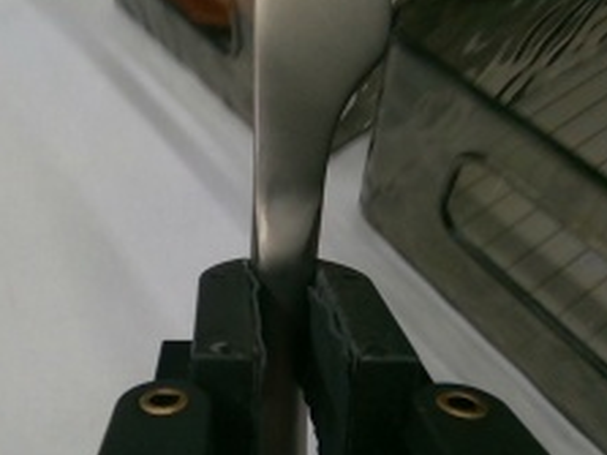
Give the depth of the spot at pixel [17, 162] relative to the camera. Reply in plain English.
Somewhere near 23 cm.
What distance is there between the spot at pixel [556, 61] and the spot at pixel [543, 412]? Reply in plain English.
They're about 13 cm apart.
Can you tell if the spot at pixel [543, 412] is more than 30 cm away from the camera?
Nope.
The spot at pixel [556, 61] — depth? Reply in plain English.
That's 24 cm.
What's the distance to the spot at pixel [485, 74] from the camera position? Reply in plain English.
Approximately 21 cm.
Is the separation between the spot at pixel [412, 99] and the camera under 9 cm?
Nope.
I wonder if the spot at pixel [28, 450] is further away from the camera than the spot at pixel [170, 96].
Nope.
